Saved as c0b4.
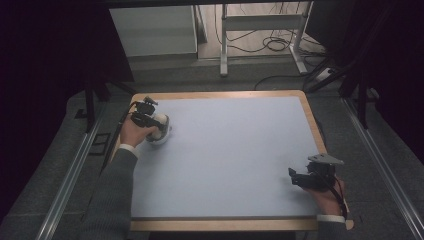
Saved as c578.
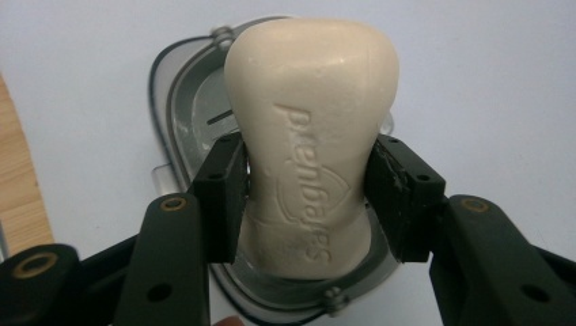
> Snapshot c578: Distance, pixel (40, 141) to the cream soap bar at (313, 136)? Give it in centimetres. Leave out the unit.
16.5
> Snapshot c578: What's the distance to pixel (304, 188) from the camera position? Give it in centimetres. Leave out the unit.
9.5
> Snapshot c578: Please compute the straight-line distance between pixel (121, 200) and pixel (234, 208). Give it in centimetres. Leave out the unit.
10.7
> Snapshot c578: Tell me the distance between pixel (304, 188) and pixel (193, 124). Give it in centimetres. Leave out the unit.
6.6
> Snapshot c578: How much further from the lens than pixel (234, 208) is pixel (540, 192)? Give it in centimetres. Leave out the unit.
8.2
